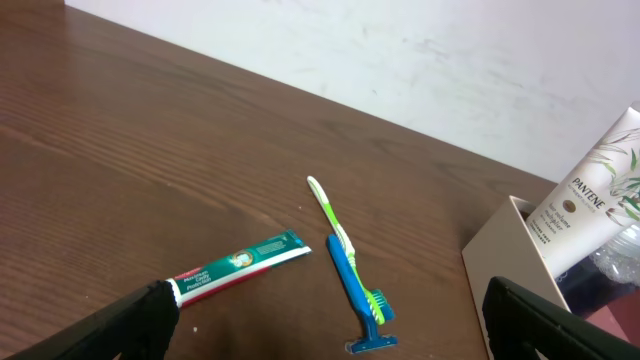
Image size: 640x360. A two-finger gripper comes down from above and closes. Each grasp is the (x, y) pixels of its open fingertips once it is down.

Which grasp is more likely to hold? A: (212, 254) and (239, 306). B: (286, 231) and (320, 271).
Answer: A

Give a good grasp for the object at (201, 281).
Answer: [[233, 250], [264, 288]]

